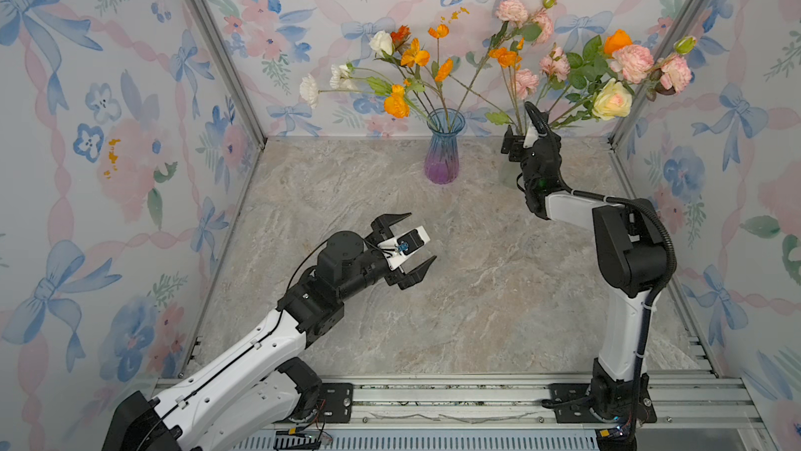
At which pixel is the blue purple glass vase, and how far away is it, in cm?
(441, 167), 108.3 cm
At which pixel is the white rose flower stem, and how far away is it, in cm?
(382, 42), 83.8 cm
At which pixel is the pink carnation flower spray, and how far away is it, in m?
(540, 29), 0.907 m
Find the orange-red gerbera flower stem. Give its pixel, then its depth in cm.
(399, 39), 88.6 cm
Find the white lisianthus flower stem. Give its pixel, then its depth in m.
(344, 76), 0.811 m
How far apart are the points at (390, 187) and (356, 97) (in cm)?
29.9
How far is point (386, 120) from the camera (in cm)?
121.5
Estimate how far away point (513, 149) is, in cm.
91.9
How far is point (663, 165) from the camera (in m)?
1.052
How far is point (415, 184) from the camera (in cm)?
112.1
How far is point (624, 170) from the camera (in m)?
1.220
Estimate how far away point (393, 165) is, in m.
1.168
